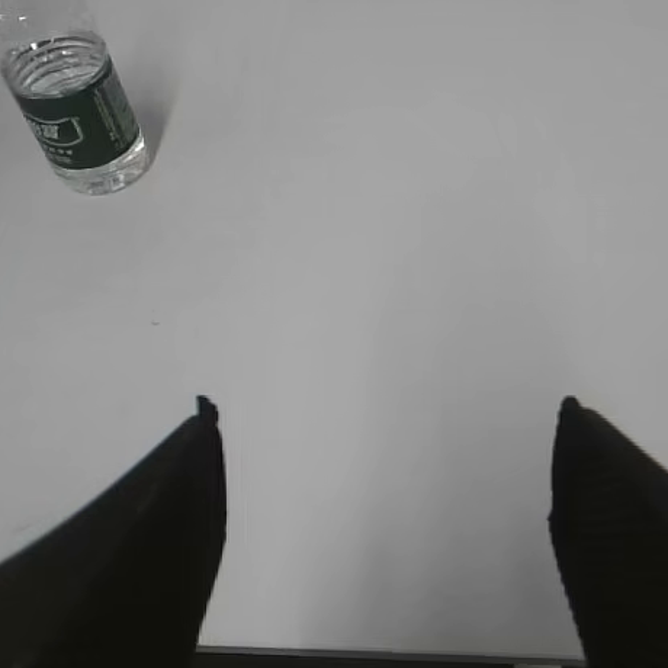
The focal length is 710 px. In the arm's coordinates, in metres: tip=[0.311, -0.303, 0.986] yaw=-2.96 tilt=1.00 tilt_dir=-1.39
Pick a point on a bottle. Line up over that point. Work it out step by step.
Bottle: pixel (48, 47)
Going straight down, the gripper lands at: (384, 644)
Error right in the image ≈ -0.175 m
Error up in the image ≈ 0.283 m
Image right, in the arm's axes = (cos(yaw), sin(yaw)) = (cos(-2.96), sin(-2.96)) = (-0.984, -0.181)
Image up, in the arm's axes = (-sin(yaw), cos(yaw)) = (0.181, -0.984)
Move = error right * image right + error up * image up = -0.175 * (-0.984, -0.181) + 0.283 * (0.181, -0.984) = (0.223, -0.247) m
New position = tip + move = (0.311, -0.303) + (0.223, -0.247) = (0.534, -0.550) m
Distance to move = sqrt(0.223^2 + (-0.247)^2) = 0.333 m
Already lined up (within 0.02 m)? 0.333 >= 0.02, so no
